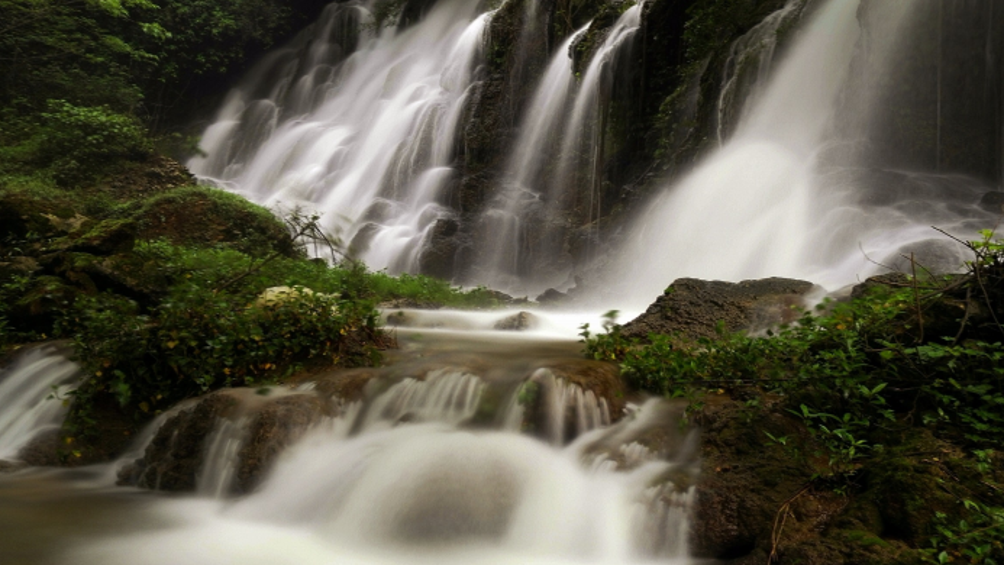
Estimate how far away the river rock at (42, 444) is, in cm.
554.3
